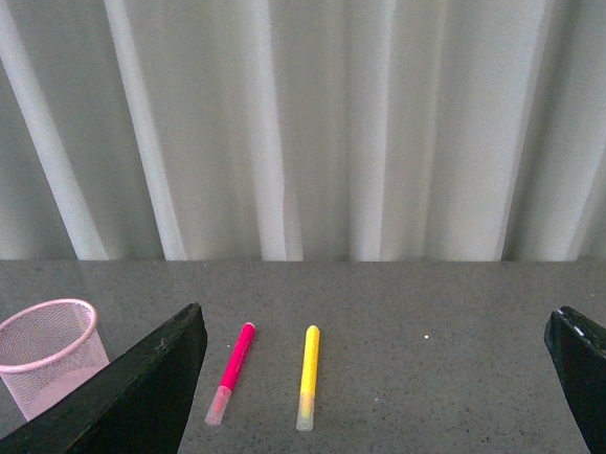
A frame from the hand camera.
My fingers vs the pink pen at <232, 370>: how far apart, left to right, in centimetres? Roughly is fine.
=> Roughly 12 cm to the left for the pink pen at <232, 370>.
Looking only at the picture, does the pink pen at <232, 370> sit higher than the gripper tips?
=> No.
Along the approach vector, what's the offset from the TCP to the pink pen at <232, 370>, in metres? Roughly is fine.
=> 0.23 m more.
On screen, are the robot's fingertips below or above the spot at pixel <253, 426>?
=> The robot's fingertips appear above the spot at pixel <253, 426> in the image.
